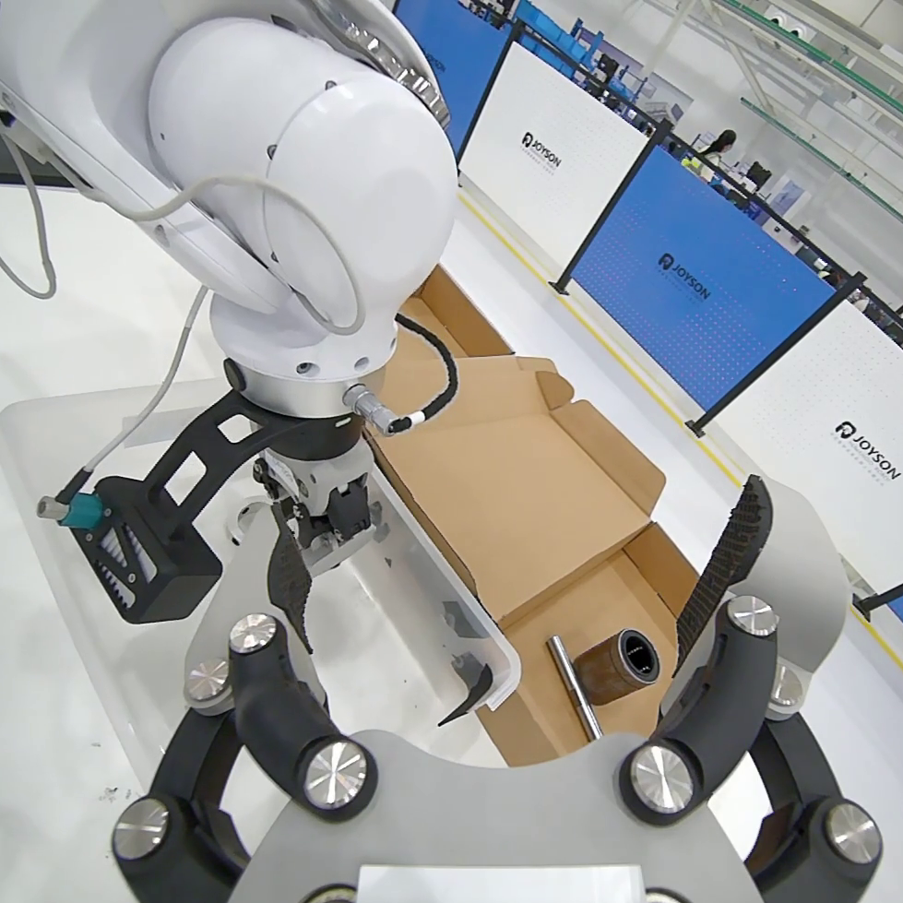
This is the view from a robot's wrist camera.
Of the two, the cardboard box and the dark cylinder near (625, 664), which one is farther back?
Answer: the cardboard box
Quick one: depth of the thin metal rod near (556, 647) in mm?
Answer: ~432 millimeters
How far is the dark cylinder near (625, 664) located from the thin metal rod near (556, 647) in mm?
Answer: ~74 millimeters
